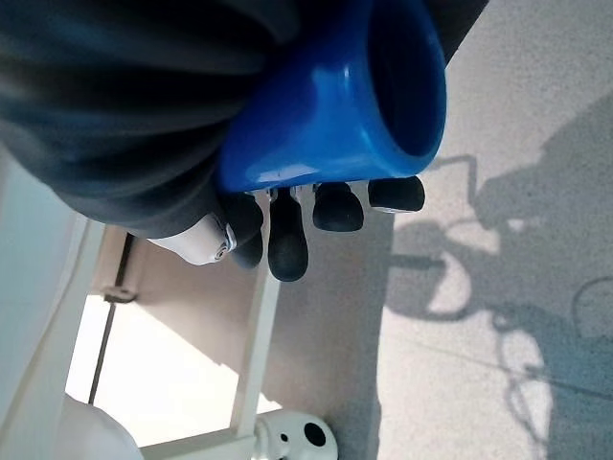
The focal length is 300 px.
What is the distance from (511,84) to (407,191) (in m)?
0.501

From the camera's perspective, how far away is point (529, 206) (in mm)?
434

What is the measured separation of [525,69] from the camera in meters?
0.462

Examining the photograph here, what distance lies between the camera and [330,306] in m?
0.613

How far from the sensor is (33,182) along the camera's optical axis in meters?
0.175

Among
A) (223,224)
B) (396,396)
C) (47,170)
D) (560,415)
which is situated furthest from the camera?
(396,396)

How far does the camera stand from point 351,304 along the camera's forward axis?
0.586 meters

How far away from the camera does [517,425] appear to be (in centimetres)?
38.3

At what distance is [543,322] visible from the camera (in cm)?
39.6

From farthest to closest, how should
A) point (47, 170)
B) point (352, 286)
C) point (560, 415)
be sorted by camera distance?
point (352, 286), point (560, 415), point (47, 170)

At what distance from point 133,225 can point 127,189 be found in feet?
0.061

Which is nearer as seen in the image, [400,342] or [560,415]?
[560,415]

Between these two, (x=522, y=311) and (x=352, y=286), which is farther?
(x=352, y=286)

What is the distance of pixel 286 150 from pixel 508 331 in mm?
475

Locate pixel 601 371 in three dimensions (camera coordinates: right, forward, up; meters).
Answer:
(0.360, 0.349, -0.148)

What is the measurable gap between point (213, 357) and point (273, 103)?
854 millimetres

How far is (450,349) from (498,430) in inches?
4.34

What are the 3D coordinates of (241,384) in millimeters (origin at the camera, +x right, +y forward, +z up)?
(-78, 466, -215)

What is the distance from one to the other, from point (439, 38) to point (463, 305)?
469mm

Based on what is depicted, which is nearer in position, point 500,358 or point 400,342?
point 500,358

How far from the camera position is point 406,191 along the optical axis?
130 mm

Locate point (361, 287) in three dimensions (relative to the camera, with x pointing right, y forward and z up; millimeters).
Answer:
(132, 579, -81)

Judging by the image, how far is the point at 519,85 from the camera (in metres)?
0.464
